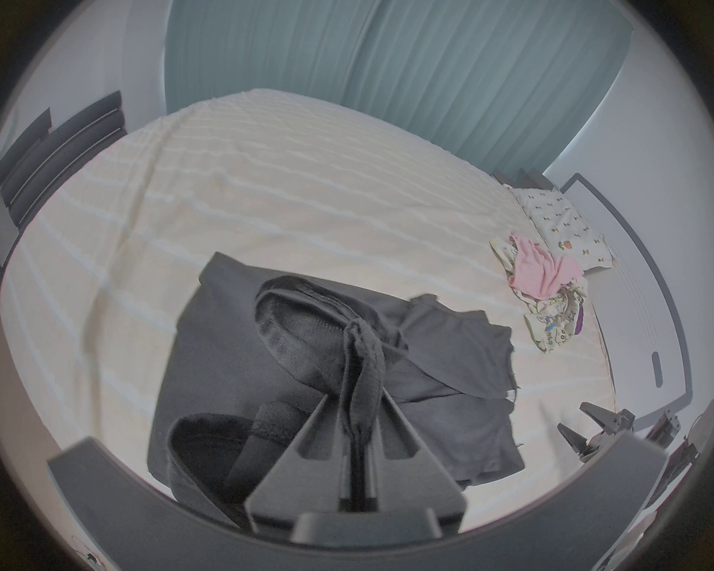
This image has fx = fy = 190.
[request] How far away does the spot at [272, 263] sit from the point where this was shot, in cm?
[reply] Roughly 20.6 cm
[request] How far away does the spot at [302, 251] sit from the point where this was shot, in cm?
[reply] Roughly 22.8 cm
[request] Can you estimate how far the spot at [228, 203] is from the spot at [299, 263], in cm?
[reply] Roughly 14.6 cm
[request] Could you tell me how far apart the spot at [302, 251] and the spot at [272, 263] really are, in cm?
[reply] Roughly 3.9 cm
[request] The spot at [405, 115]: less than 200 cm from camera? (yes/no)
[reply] Yes
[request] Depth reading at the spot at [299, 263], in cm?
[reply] Roughly 21.8 cm
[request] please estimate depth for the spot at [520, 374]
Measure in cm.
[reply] Roughly 24.0 cm
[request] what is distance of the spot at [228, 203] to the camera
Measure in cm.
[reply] Roughly 22.9 cm
